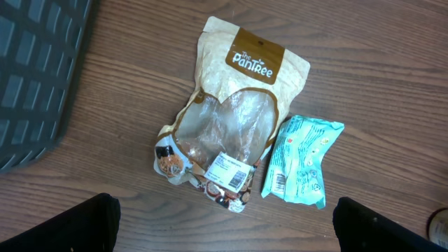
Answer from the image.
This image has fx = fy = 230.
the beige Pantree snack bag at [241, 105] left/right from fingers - right 21 mm
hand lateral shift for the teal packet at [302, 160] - right 100 mm
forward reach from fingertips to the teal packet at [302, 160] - 172 mm
